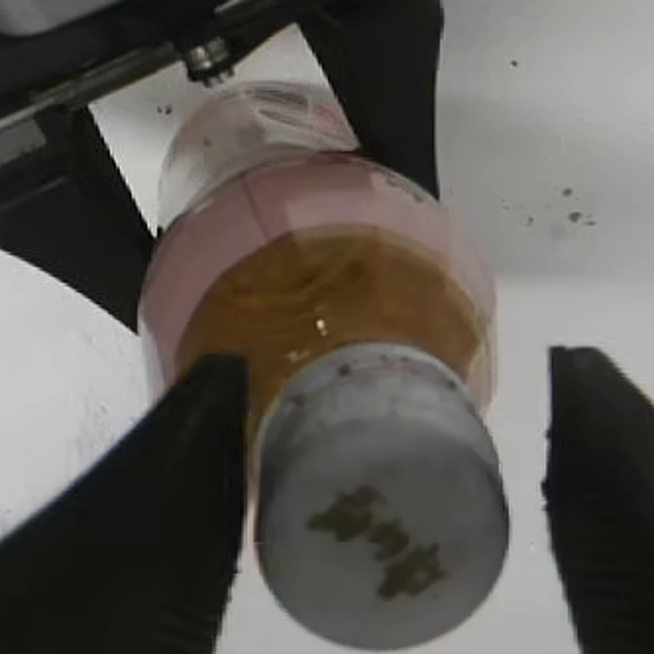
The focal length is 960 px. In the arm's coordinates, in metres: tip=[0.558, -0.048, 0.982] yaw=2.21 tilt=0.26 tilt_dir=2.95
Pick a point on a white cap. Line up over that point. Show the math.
White cap: pixel (383, 513)
Where the gripper would land: (404, 424)
Error right in the picture ≈ -0.005 m
Error up in the picture ≈ -0.004 m
Picture right, in the arm's axes = (cos(yaw), sin(yaw)) = (cos(2.21), sin(2.21)) = (-0.597, 0.803)
Picture up, in the arm's axes = (-sin(yaw), cos(yaw)) = (-0.803, -0.597)
Move = error right * picture right + error up * picture up = -0.005 * (-0.597, 0.803) + (-0.004) * (-0.803, -0.597) = (0.006, -0.002) m
Goal = tip + move = (0.558, -0.048) + (0.006, -0.002) = (0.564, -0.050) m
Distance to move = sqrt(0.006^2 + (-0.002)^2) = 0.006 m
Lined up already (within 0.02 m)? 0.006 < 0.02, so yes
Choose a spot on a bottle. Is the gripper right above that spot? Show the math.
Bottle: pixel (305, 260)
Where the gripper would land: (404, 424)
Error right in the picture ≈ -0.008 m
Error up in the picture ≈ 0.014 m
Picture right, in the arm's axes = (cos(yaw), sin(yaw)) = (cos(2.21), sin(2.21)) = (-0.597, 0.803)
Picture up, in the arm's axes = (-sin(yaw), cos(yaw)) = (-0.803, -0.597)
Move = error right * picture right + error up * picture up = -0.008 * (-0.597, 0.803) + 0.014 * (-0.803, -0.597) = (-0.006, -0.015) m
Goal = tip + move = (0.558, -0.048) + (-0.006, -0.015) = (0.552, -0.063) m
Distance to move = sqrt((-0.006)^2 + (-0.015)^2) = 0.016 m
Lined up (within 0.02 m)? 0.016 < 0.02, so yes
